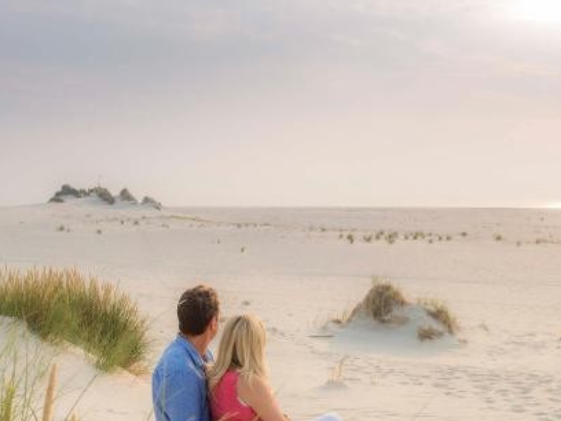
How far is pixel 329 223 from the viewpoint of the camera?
7524 centimetres

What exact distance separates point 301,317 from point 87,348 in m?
8.28

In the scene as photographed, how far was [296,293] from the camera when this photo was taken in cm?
2143

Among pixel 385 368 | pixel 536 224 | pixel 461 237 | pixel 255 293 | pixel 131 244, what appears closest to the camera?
pixel 385 368

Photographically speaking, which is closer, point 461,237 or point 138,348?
point 138,348

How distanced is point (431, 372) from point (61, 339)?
5.47 meters

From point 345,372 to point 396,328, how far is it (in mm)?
3634

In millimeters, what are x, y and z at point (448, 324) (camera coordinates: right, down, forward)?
(3127, 2117, 15087)

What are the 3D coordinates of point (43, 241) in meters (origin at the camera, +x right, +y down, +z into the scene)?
(-10.59, 1.40, 36.10)

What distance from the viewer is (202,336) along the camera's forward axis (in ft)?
17.7

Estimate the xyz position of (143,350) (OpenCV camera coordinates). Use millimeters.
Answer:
(-1775, 1813, 10417)

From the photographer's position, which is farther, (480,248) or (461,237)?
(461,237)

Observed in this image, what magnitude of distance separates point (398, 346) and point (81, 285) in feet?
19.8

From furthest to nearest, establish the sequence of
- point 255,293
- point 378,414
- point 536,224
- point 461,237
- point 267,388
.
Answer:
point 536,224, point 461,237, point 255,293, point 378,414, point 267,388

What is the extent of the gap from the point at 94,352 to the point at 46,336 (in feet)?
2.01

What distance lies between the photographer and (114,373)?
29.6ft

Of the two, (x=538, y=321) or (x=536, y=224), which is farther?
(x=536, y=224)

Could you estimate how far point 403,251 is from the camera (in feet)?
119

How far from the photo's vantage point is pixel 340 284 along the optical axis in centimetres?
2415

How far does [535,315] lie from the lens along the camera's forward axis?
1917cm

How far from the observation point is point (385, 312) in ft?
50.0

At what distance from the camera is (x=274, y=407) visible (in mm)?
5031

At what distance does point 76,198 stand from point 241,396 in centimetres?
6545
